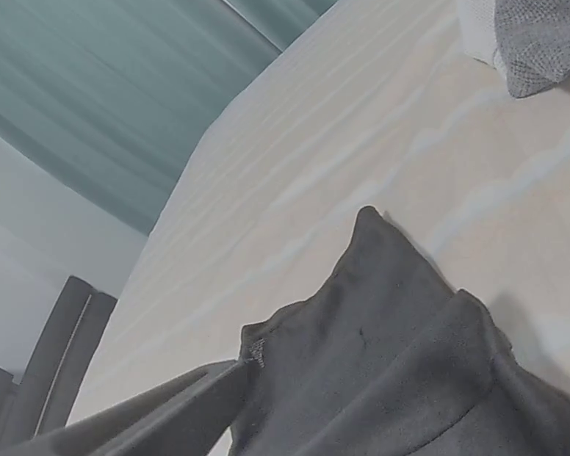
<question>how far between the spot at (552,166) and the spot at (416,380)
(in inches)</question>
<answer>4.4 in</answer>
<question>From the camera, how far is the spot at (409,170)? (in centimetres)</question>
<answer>23.2 cm</answer>
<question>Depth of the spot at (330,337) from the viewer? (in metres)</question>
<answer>0.206 m</answer>
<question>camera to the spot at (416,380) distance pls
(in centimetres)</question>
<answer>13.6 cm</answer>
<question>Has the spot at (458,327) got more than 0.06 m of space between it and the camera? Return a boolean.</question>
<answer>true</answer>
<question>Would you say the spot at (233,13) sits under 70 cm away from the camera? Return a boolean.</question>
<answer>false</answer>
